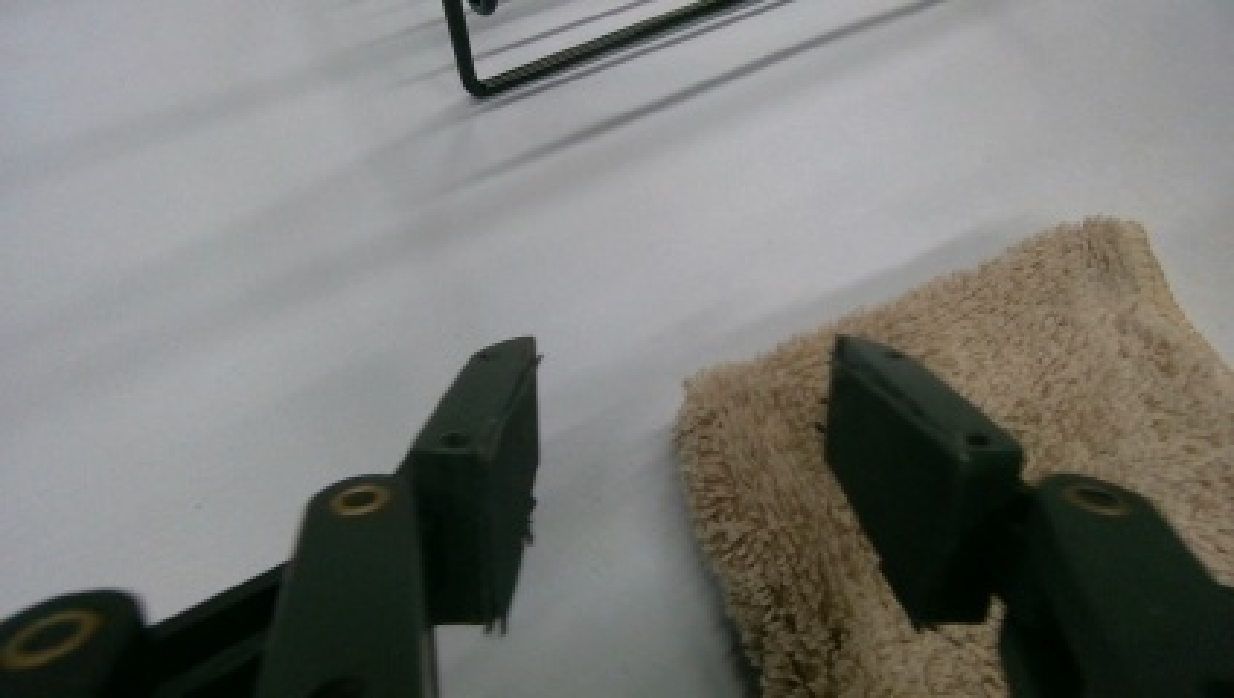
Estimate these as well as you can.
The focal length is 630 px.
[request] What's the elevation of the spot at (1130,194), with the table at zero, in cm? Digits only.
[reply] 0.0
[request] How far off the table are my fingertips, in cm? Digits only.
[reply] 2.7
